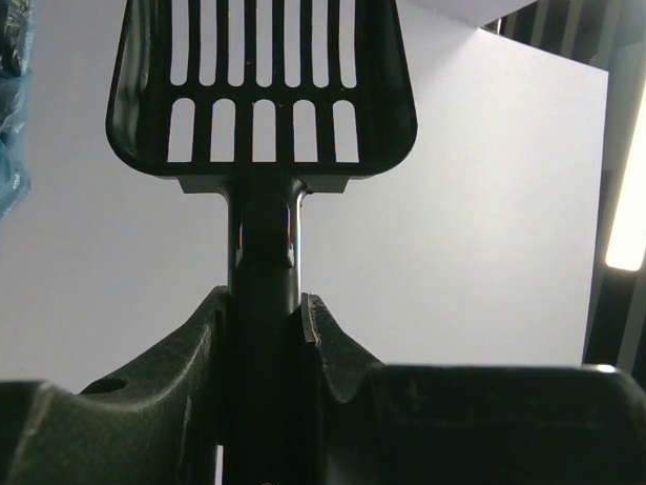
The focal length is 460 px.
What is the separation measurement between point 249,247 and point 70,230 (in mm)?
421

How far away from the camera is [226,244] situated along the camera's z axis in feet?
1.85

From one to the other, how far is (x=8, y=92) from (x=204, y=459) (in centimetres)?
20.9

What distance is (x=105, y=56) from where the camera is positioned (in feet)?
1.56

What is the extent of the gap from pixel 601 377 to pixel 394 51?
0.15 m

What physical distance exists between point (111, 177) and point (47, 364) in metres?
0.21

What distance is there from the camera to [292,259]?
0.434 feet

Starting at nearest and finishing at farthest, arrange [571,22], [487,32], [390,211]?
[390,211], [487,32], [571,22]

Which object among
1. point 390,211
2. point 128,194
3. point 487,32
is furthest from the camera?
point 487,32

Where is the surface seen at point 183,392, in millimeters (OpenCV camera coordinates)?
(-24, 26, 77)

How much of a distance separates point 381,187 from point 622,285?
1408 millimetres

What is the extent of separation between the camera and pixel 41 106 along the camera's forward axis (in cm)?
44.6

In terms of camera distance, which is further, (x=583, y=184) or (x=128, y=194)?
(x=583, y=184)

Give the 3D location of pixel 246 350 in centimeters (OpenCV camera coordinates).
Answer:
(-2.0, 2.9, 11.9)

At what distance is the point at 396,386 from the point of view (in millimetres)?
36

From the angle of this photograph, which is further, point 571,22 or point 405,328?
point 571,22

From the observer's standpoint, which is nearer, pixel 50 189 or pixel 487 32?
pixel 50 189

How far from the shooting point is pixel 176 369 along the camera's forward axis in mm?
82

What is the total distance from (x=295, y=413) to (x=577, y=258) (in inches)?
35.54

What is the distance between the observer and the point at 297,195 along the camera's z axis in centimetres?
14.5

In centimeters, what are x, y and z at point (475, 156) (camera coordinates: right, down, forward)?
(24.0, -13.7, 74.4)

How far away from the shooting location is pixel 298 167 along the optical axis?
0.473ft

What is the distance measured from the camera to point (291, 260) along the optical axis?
0.13 m
